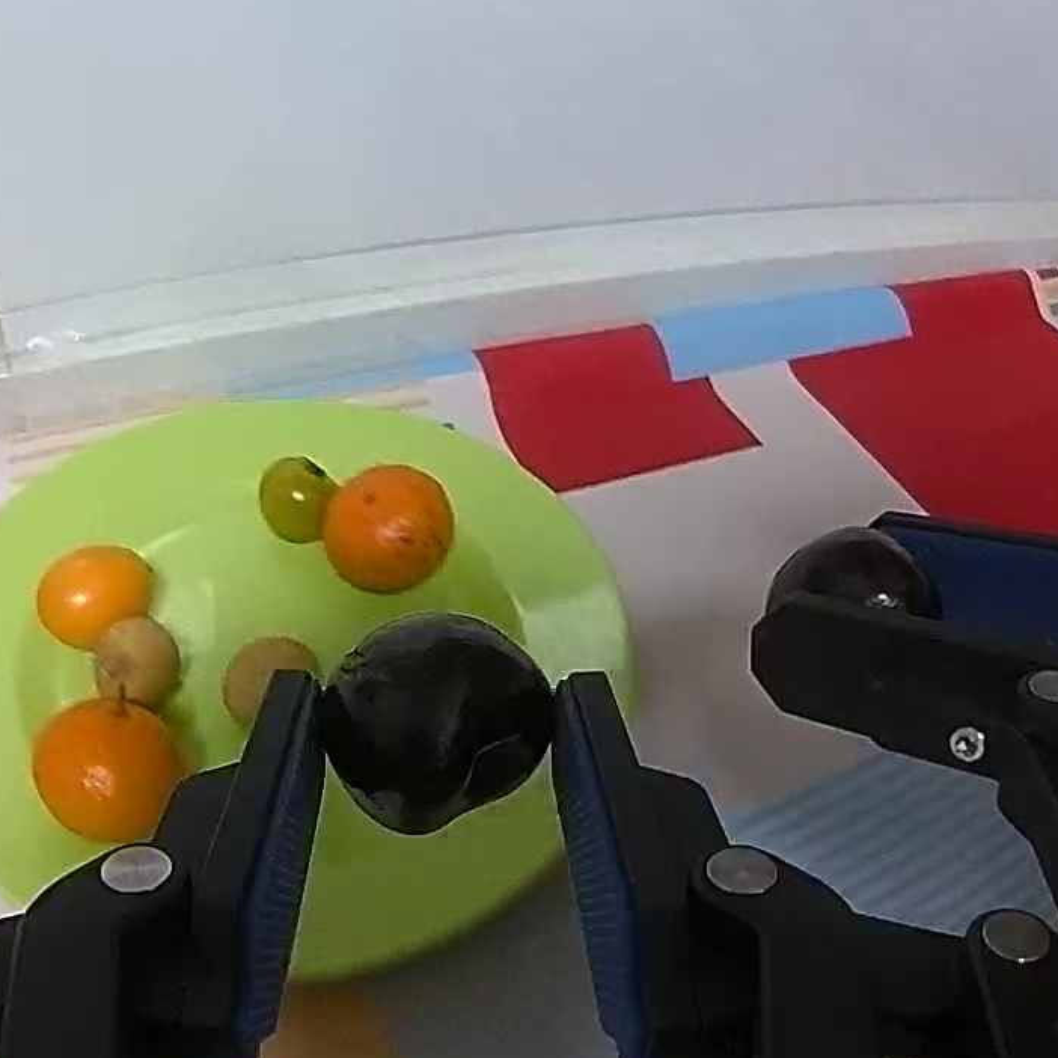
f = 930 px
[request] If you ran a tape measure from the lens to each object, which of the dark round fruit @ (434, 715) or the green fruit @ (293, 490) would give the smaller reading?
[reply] the dark round fruit
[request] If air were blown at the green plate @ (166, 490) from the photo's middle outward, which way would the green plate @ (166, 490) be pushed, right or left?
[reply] left
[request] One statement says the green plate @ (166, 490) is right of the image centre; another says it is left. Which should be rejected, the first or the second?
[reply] the first
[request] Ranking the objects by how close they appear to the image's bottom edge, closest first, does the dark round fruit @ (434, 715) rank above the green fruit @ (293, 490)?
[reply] yes
